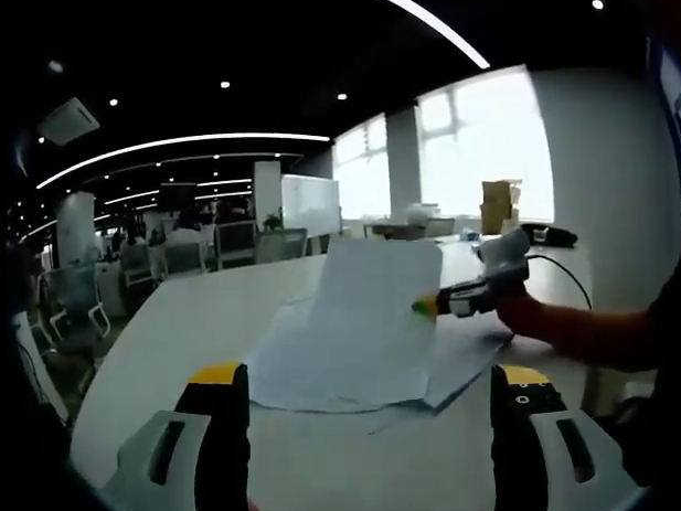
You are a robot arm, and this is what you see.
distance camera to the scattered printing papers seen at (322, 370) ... 0.28 m
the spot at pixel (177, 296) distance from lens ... 0.62 m
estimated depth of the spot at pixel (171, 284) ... 0.78 m
